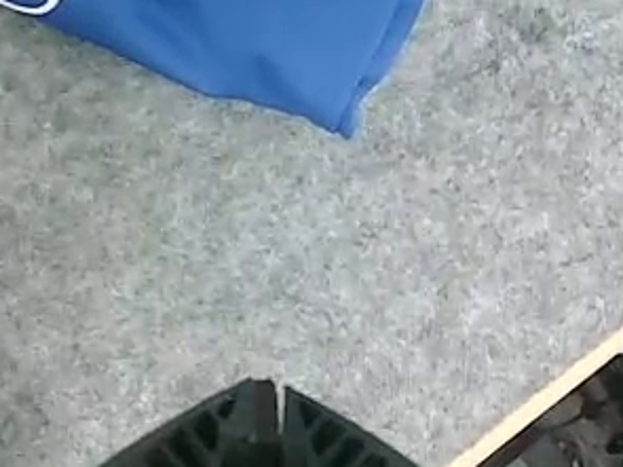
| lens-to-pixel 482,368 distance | 311 millimeters |
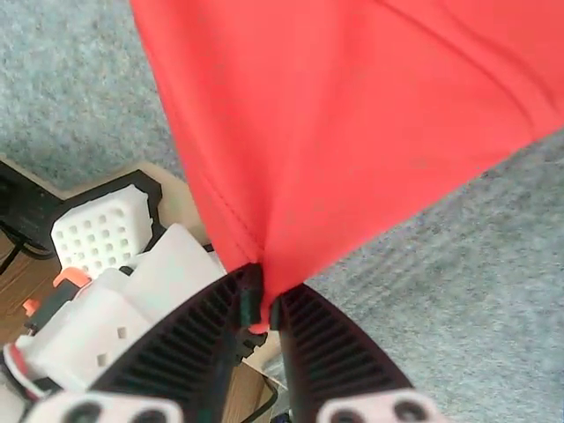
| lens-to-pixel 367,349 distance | 94 millimeters |
